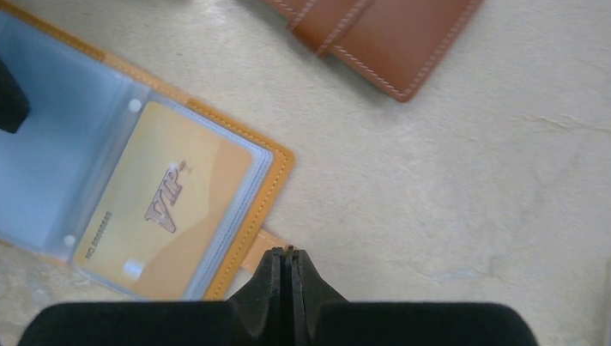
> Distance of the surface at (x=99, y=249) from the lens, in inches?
6.7 in
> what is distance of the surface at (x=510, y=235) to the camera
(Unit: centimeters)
20.9 cm
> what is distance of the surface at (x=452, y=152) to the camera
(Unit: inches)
7.8 in
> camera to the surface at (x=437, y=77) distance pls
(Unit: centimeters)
19.2 cm
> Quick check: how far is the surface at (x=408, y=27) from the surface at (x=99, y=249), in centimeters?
17.5 cm
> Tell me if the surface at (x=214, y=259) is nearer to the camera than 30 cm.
yep
